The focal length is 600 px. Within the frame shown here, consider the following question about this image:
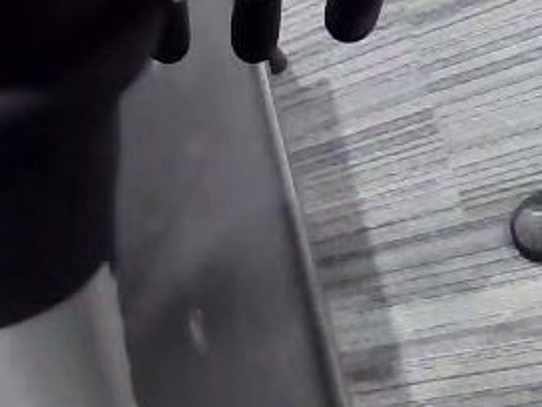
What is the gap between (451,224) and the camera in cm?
62.1

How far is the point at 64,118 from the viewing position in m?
0.058

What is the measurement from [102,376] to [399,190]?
22.95 inches

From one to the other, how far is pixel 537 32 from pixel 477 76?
0.209 feet

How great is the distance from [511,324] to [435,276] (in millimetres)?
79

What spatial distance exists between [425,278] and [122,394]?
574 mm

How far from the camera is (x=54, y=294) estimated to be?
2.66 inches

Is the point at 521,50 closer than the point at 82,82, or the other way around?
the point at 82,82

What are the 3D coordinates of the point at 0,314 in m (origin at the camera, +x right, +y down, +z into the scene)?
(-0.029, 0.012, 0.063)

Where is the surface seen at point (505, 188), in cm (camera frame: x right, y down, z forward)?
(22.0, -1.5, 60.6)

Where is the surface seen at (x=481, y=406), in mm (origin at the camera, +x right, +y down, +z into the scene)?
(198, 193, 611)

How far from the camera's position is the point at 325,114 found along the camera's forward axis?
2.196 feet

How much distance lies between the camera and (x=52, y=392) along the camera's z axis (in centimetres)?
7.1

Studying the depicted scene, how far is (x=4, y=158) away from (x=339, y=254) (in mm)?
613

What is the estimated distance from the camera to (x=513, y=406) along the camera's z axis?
60.6cm

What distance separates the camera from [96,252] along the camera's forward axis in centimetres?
7.2

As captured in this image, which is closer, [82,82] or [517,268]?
[82,82]

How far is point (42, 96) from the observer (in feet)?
0.180

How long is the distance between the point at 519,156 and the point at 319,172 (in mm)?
192

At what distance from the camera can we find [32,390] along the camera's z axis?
0.225ft
